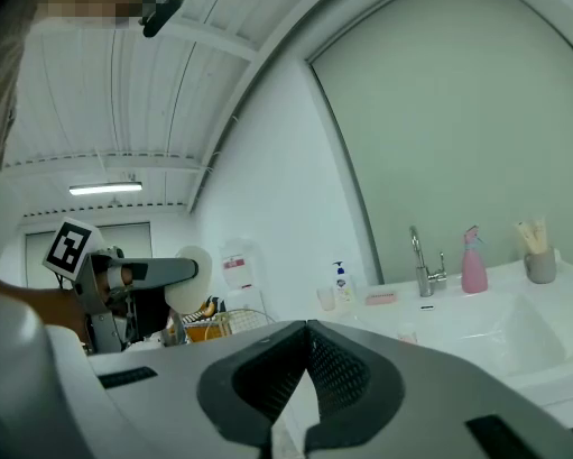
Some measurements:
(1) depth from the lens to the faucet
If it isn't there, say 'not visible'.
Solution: 47.9 cm
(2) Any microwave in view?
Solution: no
